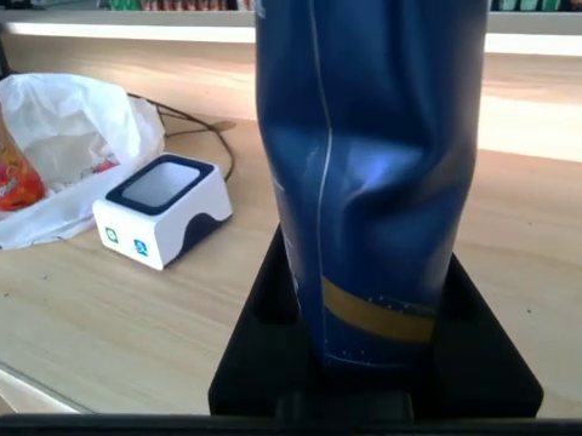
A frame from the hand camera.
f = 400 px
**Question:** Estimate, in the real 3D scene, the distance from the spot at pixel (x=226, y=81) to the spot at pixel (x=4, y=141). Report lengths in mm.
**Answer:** Approximately 343mm

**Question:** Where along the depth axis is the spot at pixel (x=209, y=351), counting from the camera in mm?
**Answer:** Approximately 333mm

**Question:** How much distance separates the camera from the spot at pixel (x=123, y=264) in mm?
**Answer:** Approximately 431mm

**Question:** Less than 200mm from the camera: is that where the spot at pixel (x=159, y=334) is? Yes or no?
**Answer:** No

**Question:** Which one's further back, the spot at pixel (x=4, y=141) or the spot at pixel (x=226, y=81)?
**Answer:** The spot at pixel (x=226, y=81)

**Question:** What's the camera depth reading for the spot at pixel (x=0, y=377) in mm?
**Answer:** Approximately 348mm

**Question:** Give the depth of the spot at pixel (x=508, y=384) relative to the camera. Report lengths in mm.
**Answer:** Approximately 66mm

